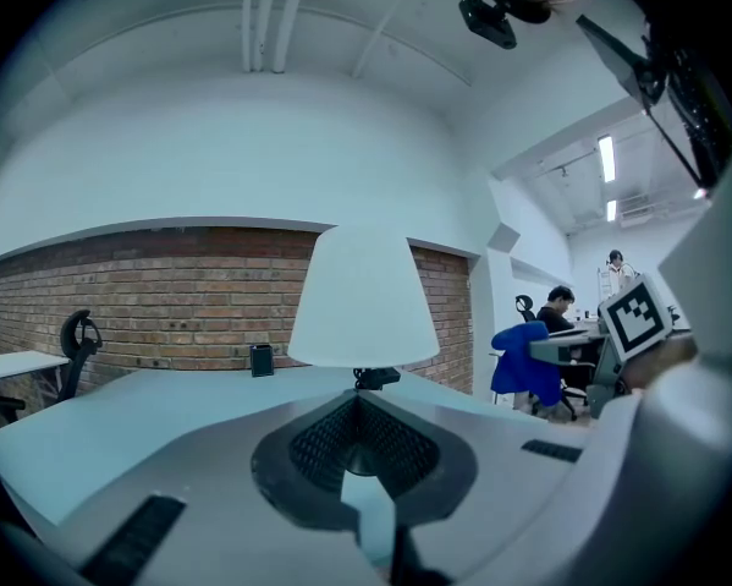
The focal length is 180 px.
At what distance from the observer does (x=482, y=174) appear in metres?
1.267

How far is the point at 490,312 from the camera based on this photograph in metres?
1.276

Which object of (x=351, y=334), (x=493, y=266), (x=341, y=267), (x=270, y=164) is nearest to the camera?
(x=351, y=334)

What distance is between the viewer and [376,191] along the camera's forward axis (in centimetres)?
99.2

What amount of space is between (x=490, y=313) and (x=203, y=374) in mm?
1804

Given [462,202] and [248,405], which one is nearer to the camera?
[248,405]

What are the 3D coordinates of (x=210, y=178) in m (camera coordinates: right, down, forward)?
(-0.715, -0.548, 0.620)

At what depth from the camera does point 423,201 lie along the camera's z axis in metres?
1.144

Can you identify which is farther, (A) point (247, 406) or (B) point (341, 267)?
(A) point (247, 406)

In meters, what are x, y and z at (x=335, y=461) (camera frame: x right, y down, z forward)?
(-0.015, 0.087, 0.074)

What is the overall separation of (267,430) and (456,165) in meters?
2.046

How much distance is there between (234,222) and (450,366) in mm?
1604

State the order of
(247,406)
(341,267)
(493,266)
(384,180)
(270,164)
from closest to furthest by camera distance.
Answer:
(341,267) < (247,406) < (270,164) < (384,180) < (493,266)

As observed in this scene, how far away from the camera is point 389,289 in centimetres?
20.6

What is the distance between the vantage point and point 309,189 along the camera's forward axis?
824 millimetres

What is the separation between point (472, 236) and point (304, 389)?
59.80 inches

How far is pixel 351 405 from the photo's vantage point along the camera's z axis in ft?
0.312

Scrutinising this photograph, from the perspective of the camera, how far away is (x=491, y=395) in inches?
46.14

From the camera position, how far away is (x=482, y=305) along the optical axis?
1.342 m

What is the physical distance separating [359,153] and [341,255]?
1.119 metres

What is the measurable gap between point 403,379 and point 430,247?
0.875 m

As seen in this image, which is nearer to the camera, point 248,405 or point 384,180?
point 248,405

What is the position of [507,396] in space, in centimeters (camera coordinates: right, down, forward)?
(113.6, 81.2, 114.9)
